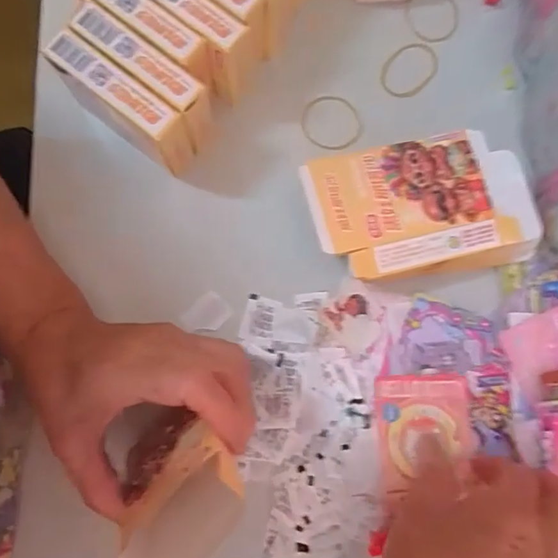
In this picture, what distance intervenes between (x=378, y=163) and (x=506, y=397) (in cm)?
17.8

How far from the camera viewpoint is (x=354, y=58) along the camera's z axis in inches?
14.43

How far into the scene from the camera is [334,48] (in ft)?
1.212

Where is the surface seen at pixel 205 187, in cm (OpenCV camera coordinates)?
(-5.2, -6.4, 34.7)

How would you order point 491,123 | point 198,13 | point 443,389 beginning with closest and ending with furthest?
point 198,13 → point 443,389 → point 491,123

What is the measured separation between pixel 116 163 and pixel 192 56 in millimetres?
97

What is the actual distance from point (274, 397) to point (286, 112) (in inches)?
7.90

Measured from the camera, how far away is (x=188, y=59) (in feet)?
0.953

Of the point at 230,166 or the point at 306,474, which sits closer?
the point at 306,474

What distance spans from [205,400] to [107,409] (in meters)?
0.055

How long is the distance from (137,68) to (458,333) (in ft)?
0.867

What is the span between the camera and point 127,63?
288 mm

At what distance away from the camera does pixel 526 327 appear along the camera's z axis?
13.34 inches

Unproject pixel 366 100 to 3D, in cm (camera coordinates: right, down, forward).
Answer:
(6.5, -13.1, 36.3)

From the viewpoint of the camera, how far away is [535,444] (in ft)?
1.039

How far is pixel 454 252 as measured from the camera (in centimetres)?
31.7

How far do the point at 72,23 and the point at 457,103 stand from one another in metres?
0.264

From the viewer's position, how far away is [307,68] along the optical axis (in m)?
0.363

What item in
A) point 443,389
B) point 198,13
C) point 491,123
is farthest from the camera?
point 491,123

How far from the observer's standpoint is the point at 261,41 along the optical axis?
33.0 cm

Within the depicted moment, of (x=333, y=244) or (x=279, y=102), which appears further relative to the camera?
(x=279, y=102)

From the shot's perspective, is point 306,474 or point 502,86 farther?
point 502,86

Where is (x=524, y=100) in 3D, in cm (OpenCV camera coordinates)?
(17.8, -12.9, 35.9)
